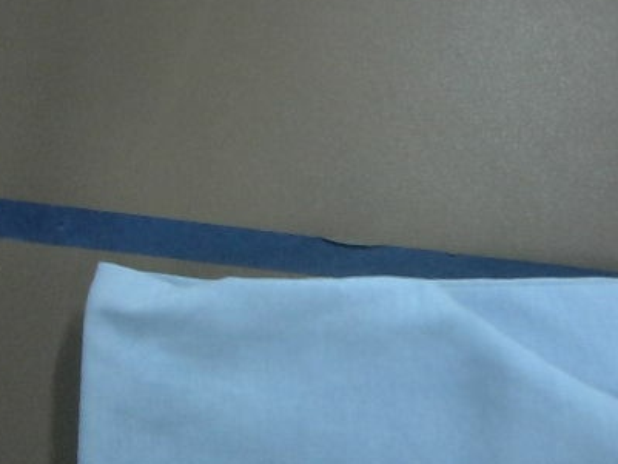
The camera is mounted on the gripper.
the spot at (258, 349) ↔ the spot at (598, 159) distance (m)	0.109
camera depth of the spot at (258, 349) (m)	0.162
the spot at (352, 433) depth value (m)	0.159
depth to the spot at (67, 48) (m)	0.190
